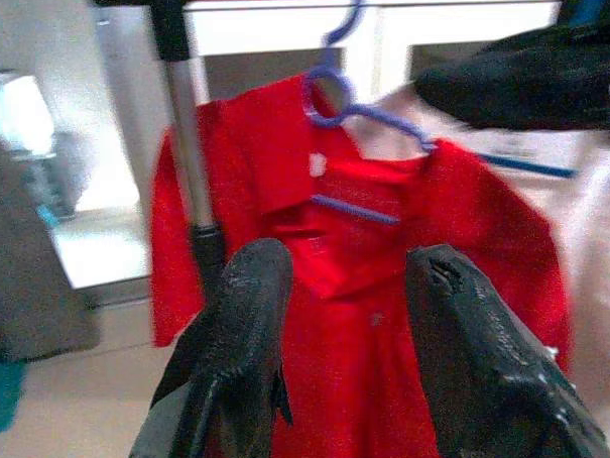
Guess how far the spot at pixel (339,248) is from the lens.

~14.8 inches

Estimate how far from the lens the spot at pixel (347,283) is.

~14.8 inches

Distance between the spot at pixel (355,265) and the spot at pixel (347,283) please

~0.8 inches

